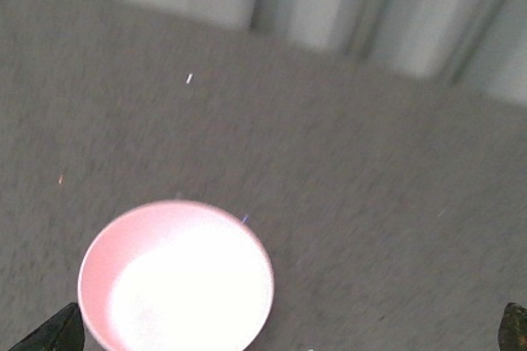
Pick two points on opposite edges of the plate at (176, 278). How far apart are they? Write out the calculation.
Physical size ≈ 12.2 cm
Edge pixels: (78, 288), (272, 288)
Apparent size = 272 - 78 = 194 px
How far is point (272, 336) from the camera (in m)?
0.359
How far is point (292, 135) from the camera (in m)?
0.495
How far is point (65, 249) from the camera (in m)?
0.376
